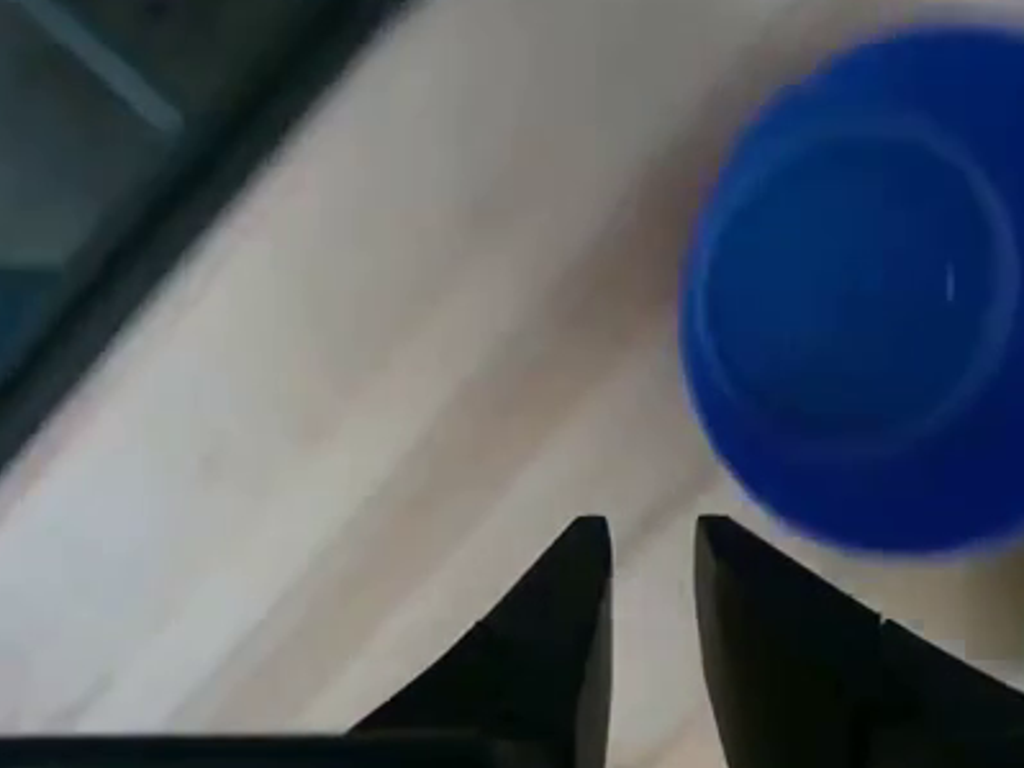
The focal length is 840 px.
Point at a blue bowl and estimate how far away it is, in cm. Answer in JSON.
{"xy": [935, 294], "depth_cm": 22.9}
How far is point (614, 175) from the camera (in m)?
0.211
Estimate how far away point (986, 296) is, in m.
0.230
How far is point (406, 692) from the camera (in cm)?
6.4
